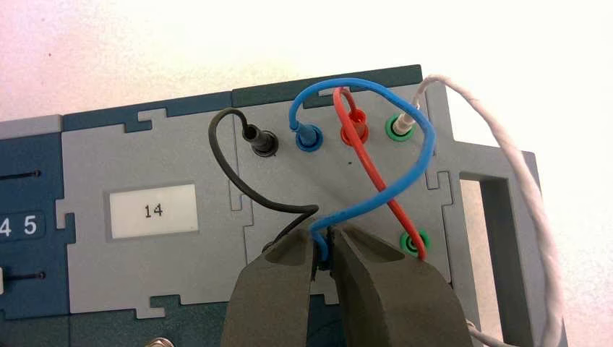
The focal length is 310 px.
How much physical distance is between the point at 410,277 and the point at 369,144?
0.074 meters

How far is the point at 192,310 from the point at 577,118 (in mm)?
233

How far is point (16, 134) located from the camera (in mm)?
159

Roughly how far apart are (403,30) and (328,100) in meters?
0.089

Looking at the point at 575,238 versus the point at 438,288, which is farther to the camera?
the point at 575,238

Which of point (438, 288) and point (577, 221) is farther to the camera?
point (577, 221)

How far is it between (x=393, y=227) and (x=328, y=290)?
0.042m

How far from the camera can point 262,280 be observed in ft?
0.255

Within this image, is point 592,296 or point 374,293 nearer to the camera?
point 374,293

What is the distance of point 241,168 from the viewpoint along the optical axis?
0.148 m

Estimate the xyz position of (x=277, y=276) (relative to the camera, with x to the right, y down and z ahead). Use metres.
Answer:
(-0.006, 0.026, 0.080)

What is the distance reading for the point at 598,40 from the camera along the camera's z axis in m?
0.175

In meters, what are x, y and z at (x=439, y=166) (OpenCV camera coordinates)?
(0.062, -0.004, 0.138)

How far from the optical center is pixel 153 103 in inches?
6.02

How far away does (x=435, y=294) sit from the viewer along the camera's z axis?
0.239ft

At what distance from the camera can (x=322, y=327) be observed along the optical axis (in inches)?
5.54

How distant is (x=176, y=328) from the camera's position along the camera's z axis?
14.8cm

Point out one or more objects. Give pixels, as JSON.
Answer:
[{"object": "white wire", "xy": [520, 181]}, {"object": "red wire", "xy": [368, 159]}, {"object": "black wire", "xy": [223, 165]}, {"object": "blue wire", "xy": [426, 138]}]
